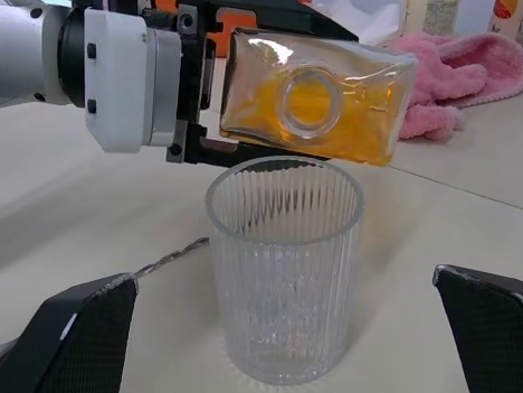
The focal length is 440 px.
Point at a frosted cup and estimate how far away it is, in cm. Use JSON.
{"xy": [285, 215], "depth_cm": 22.0}
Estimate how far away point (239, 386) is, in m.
0.224
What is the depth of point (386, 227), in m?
0.313
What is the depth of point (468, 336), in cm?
9.0
